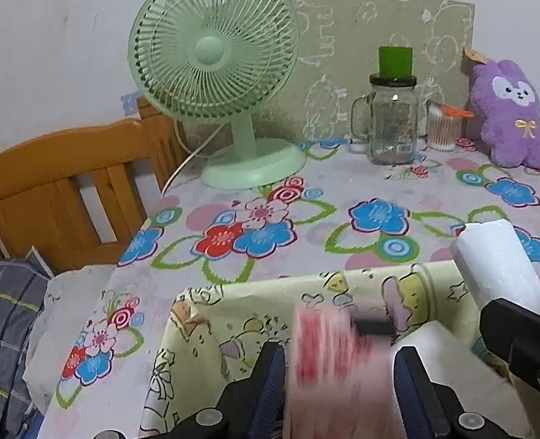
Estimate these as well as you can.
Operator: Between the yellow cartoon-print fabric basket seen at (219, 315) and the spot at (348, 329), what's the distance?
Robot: 9.2 centimetres
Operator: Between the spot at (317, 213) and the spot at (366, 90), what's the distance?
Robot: 31.6 centimetres
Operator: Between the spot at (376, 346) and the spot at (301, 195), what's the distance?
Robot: 37.0 centimetres
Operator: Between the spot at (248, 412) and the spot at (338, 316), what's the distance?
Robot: 5.9 centimetres
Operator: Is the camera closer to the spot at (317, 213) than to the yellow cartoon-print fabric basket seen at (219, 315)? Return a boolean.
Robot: false
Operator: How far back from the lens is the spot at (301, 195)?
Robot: 47.8 centimetres
